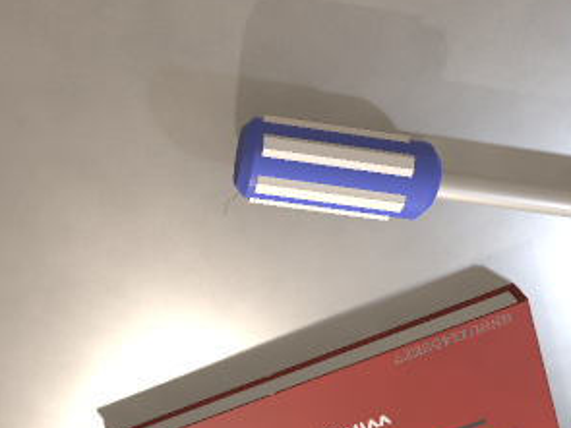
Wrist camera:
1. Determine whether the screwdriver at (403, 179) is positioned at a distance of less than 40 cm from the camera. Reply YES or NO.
YES
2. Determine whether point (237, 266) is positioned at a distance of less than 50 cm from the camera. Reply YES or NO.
YES
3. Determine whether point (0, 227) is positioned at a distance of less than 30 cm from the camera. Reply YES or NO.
YES
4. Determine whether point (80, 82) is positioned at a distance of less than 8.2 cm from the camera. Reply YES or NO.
NO
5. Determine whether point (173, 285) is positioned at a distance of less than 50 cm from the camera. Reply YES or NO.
YES
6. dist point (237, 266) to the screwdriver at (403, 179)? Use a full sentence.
The distance of point (237, 266) from the screwdriver at (403, 179) is about 2.5 in.
